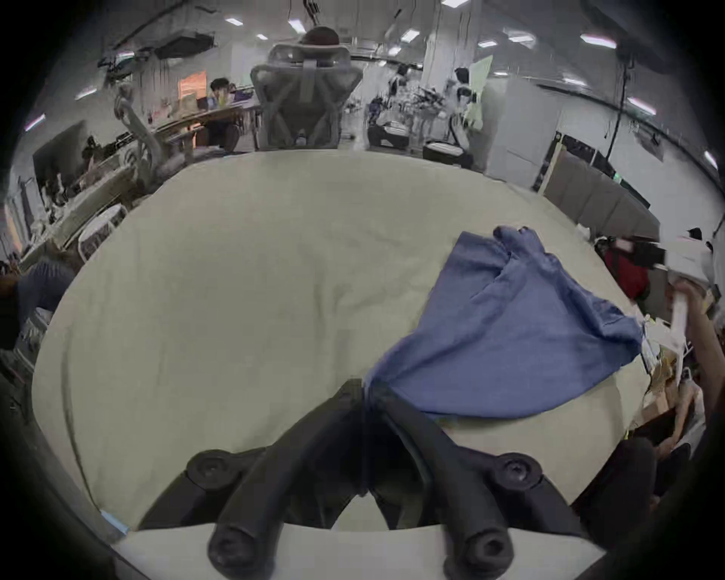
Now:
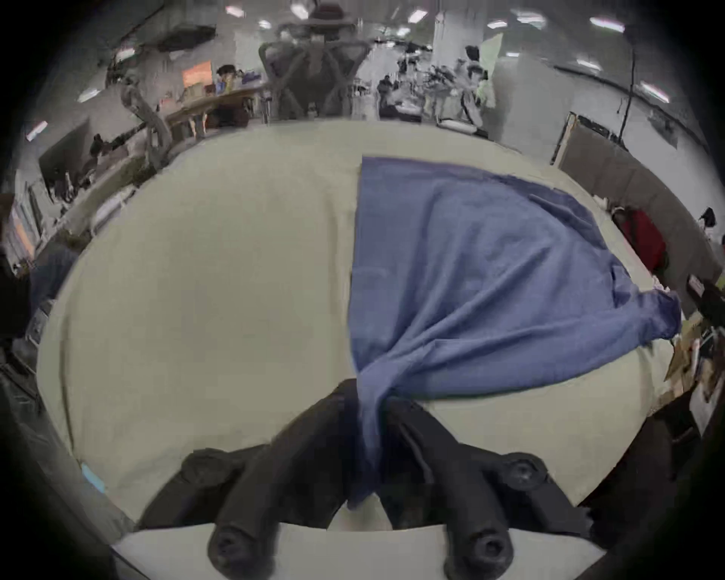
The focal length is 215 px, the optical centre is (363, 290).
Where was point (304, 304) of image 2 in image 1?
[303, 395]
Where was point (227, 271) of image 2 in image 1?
[226, 353]
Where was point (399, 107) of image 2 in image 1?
[387, 127]
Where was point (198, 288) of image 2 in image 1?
[199, 368]
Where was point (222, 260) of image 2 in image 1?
[219, 339]
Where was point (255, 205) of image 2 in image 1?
[245, 271]
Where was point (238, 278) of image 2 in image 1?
[237, 363]
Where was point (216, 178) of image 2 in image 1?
[204, 223]
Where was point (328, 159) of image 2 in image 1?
[317, 209]
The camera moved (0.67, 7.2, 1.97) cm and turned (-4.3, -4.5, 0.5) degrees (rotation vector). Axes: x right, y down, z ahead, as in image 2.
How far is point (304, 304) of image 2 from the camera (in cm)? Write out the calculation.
Match in image 1: (303, 395)
Lens distortion: too large to triangulate
Depth: about 16.8 cm
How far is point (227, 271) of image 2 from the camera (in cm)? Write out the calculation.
Match in image 1: (226, 353)
Lens distortion: too large to triangulate
Depth: about 18.6 cm
